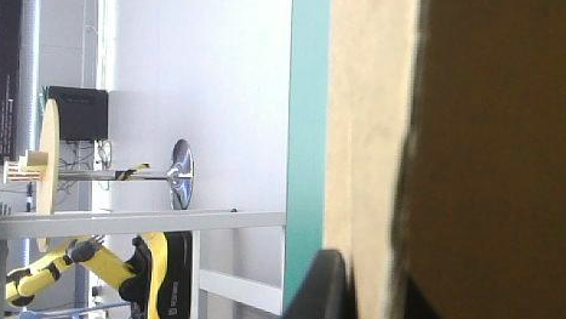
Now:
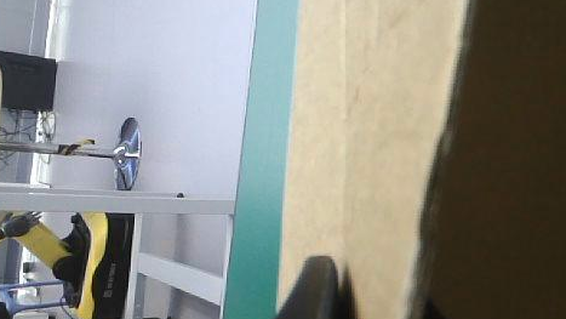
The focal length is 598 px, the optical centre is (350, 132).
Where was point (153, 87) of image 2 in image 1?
[200, 108]
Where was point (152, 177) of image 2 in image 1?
[205, 196]
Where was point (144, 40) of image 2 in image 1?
[188, 63]
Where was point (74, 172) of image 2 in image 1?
[132, 196]
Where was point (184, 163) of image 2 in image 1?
[236, 178]
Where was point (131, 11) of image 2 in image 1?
[174, 37]
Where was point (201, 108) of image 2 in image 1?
[248, 124]
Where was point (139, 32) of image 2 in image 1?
[183, 56]
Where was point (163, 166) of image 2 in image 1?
[215, 184]
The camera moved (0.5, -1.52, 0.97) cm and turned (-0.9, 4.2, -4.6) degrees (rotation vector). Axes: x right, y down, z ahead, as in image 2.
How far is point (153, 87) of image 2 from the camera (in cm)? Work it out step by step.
In image 1: (200, 108)
Lens distortion: small
Corrected for the turn = (200, 108) rotated by (0.9, -4.2, 4.6) degrees = (155, 84)
Disparity in y = 84 - 87 = -3 px, too small to triangulate
Depth by eye ~ 248.8 cm
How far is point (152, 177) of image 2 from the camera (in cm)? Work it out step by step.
In image 1: (205, 196)
Lens distortion: small
Corrected for the turn = (205, 196) rotated by (0.9, -4.2, 4.6) degrees = (154, 174)
Disparity in y = 174 - 177 = -3 px, too small to triangulate
Depth by eye ~ 239.5 cm
